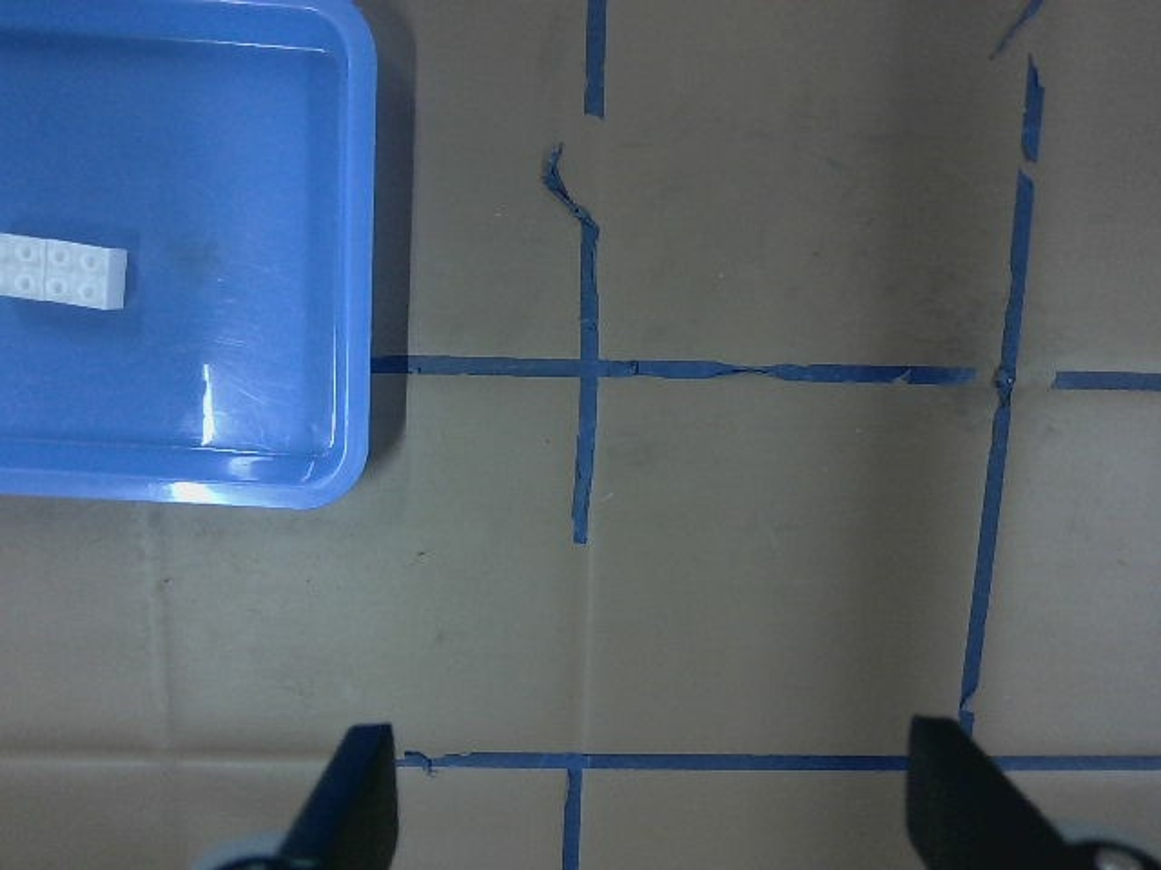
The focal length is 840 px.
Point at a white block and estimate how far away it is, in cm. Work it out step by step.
Position in the image: (46, 270)
Edges: (57, 301), (65, 242)
Span in pixels = sqrt((65 - 57)**2 + (301 - 242)**2) = 60 px
True span ~ 3.1 cm
Distance = focal length * true span / span in pixels = 840 * 3.1 / 60 = 43.4 cm
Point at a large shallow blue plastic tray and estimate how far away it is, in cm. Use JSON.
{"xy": [191, 135], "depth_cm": 44.2}
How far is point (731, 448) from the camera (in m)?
0.482
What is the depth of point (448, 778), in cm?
51.1
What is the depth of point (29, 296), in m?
0.436
